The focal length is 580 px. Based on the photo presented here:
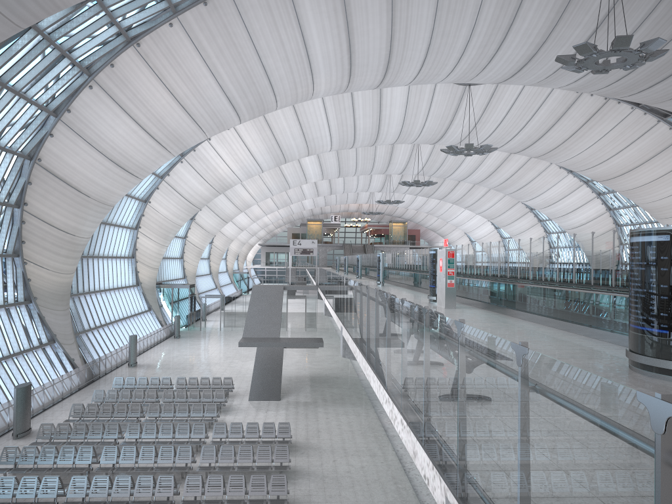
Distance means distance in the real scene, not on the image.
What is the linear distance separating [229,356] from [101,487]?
2335 cm

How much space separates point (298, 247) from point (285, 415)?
11.5 meters

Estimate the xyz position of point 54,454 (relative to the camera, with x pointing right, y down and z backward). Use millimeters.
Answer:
(-8157, 5859, -16842)

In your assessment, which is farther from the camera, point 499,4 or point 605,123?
point 605,123

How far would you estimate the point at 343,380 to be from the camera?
102 ft

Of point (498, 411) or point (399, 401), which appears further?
point (399, 401)

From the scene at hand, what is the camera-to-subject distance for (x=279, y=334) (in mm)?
26487

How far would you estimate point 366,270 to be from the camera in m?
50.2

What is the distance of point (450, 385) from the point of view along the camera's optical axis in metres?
3.65

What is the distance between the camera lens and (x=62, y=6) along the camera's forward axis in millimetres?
15561

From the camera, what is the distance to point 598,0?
26.1 m

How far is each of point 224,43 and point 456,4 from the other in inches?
410

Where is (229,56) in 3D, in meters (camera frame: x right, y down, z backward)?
(-4.75, -8.69, -25.91)

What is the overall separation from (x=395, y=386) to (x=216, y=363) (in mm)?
31549

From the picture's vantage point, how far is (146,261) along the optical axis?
46.9 meters

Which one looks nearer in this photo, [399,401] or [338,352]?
[399,401]

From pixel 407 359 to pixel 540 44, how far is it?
28.0 m

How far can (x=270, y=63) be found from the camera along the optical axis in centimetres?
2711

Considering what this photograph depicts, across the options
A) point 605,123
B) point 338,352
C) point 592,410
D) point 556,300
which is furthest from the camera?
point 605,123

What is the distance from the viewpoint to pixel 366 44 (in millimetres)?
27559

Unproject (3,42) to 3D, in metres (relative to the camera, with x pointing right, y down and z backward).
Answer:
(-10.56, -6.64, -18.50)

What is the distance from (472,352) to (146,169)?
29632 millimetres

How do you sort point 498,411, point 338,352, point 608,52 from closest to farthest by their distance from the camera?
point 498,411 < point 608,52 < point 338,352
